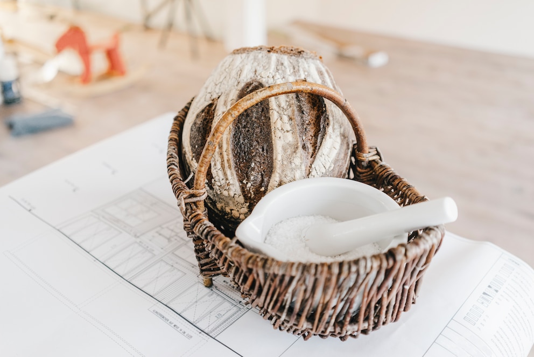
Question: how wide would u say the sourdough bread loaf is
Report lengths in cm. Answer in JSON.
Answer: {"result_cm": 19.5}

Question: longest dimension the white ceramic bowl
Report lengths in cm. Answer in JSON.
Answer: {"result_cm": 15.5}

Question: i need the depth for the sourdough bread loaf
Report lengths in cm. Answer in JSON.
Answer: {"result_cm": 73.1}

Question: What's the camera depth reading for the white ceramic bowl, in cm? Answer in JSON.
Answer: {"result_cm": 71.8}

